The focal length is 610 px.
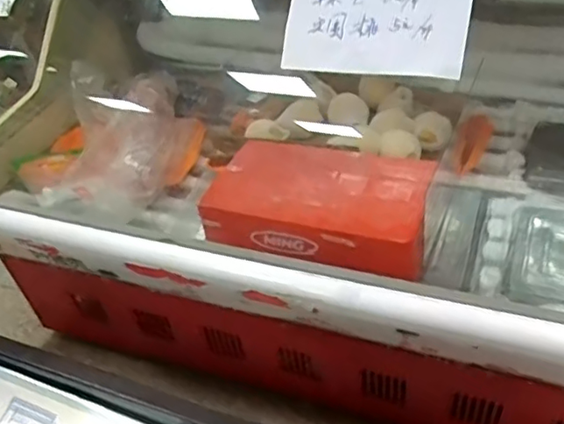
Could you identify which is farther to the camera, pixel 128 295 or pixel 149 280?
pixel 128 295

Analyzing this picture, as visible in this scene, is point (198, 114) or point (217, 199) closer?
point (217, 199)

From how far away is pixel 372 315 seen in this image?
3.343 ft

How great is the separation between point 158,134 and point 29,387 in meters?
0.825

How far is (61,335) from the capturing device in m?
1.693

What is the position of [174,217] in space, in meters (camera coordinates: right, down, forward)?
(-0.240, 0.013, 1.354)

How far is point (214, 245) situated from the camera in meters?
1.134

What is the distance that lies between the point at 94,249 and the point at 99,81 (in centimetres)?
52.9

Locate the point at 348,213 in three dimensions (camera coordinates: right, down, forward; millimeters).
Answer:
(121, 2, 1111)

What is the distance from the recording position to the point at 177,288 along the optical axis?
1.172m

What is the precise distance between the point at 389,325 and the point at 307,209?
0.257 m

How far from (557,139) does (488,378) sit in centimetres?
47.8

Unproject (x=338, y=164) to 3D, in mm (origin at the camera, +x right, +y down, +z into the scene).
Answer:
(115, -97, 1232)

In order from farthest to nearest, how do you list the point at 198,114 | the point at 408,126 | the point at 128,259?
the point at 198,114 > the point at 408,126 > the point at 128,259

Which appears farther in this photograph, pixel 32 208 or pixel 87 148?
pixel 87 148

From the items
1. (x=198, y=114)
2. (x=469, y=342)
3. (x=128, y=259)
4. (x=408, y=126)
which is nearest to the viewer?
(x=469, y=342)

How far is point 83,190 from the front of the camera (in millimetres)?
1346

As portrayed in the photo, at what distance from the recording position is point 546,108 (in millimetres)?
1472

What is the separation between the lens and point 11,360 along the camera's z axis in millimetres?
730

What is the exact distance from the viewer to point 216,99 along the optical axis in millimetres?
1581

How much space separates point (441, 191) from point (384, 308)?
0.353 metres

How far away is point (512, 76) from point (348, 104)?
1.387ft

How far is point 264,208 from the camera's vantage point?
1129mm
